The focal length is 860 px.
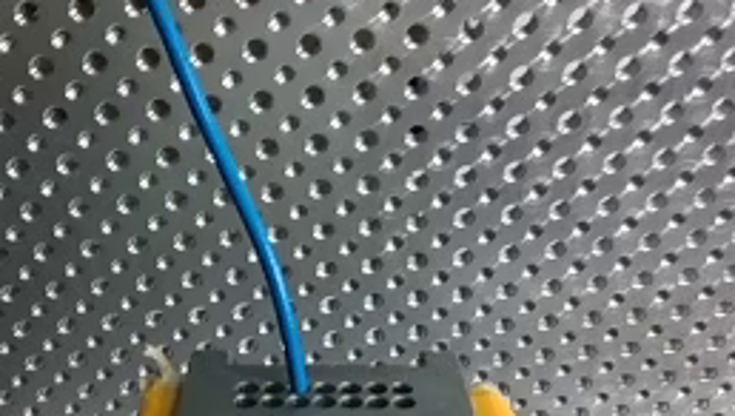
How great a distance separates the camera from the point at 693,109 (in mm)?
352

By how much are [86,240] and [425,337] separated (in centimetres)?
15.9

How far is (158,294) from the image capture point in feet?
1.23

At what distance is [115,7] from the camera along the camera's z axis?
1.025 feet

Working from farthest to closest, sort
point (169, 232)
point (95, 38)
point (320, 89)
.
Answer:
point (169, 232) > point (320, 89) > point (95, 38)

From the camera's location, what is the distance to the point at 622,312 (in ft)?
1.31

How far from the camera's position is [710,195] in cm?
37.7

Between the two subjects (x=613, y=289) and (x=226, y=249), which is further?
(x=613, y=289)

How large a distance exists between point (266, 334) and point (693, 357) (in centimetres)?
20.7

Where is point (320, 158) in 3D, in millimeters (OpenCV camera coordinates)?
(-19, -20, 349)

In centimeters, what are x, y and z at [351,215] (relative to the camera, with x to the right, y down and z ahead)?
(-0.7, 0.3, 36.3)

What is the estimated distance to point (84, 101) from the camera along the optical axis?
32.8 cm

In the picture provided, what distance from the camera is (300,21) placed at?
0.32 metres

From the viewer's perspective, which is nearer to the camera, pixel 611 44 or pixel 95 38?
pixel 95 38

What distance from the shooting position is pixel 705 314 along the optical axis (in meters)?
0.41

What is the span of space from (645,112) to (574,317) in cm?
10.2

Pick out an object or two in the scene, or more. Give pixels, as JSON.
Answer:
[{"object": "connector", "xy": [320, 414]}]

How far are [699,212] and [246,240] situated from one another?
0.632 feet
